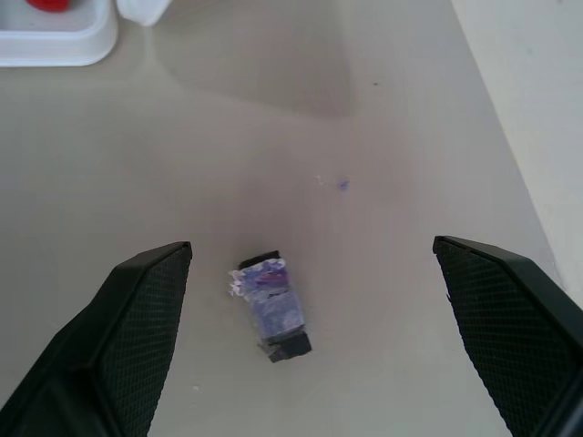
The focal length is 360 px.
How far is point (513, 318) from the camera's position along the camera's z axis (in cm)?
6.8

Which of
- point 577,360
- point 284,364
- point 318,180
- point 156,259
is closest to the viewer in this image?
point 577,360

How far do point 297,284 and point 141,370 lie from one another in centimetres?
8.7

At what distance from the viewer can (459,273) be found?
0.089 metres

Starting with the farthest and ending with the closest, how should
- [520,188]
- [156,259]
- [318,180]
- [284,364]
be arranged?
[520,188] > [318,180] > [284,364] > [156,259]

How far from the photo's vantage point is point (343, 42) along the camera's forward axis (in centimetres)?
20.0

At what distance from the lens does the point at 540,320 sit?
0.204ft

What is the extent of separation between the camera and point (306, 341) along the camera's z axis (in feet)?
0.453

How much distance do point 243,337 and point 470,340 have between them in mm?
82

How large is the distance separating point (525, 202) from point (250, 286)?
0.173 meters

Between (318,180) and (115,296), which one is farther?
(318,180)

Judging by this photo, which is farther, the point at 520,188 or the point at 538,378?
the point at 520,188

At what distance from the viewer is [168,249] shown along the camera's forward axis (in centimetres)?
8.9

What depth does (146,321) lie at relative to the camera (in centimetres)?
7.0

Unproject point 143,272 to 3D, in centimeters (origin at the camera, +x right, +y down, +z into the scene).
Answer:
(-2.9, 1.1, 7.2)

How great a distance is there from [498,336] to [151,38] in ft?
0.567

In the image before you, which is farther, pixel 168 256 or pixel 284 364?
pixel 284 364

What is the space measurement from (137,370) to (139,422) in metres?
0.011

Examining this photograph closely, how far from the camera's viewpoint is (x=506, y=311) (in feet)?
0.231

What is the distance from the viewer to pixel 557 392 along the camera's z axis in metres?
0.059

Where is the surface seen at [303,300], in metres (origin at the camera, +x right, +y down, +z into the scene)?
(0.008, 0.034, 0.147)

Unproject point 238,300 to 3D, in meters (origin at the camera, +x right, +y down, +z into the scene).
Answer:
(-0.018, 0.033, 0.141)
